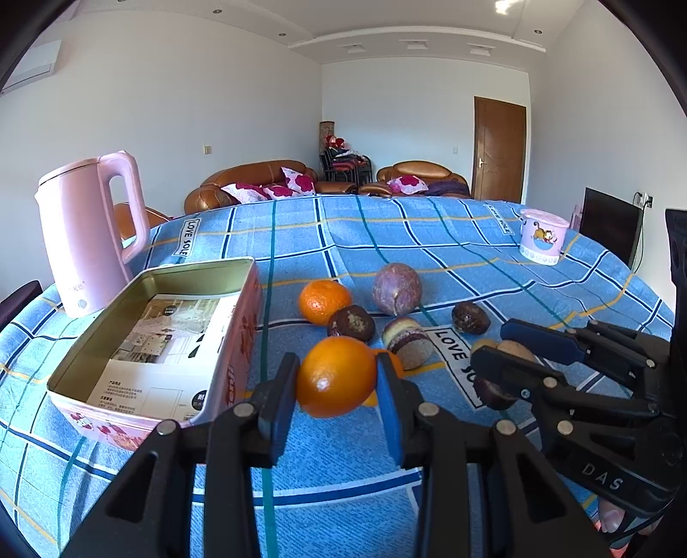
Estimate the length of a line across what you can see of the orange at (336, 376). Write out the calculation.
True size ~ 3.5 cm
Opposite edges: (336, 336), (336, 416)
Size in pixels = 416 - 336 = 80 px
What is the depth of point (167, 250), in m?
0.38
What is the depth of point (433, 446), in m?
0.06
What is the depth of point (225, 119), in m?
2.28
